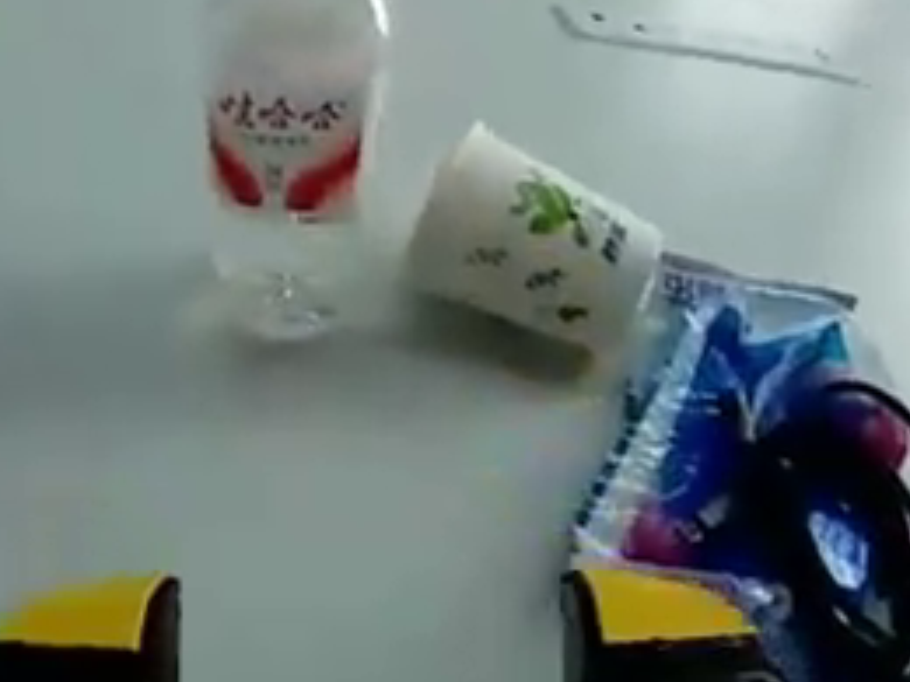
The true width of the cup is 0.06 metres.
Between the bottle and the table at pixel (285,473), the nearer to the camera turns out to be the bottle.
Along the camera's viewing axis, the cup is 0.25 metres out.
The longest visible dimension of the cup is 0.08 metres.
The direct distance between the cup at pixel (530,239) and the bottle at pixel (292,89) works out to 0.10 metres.
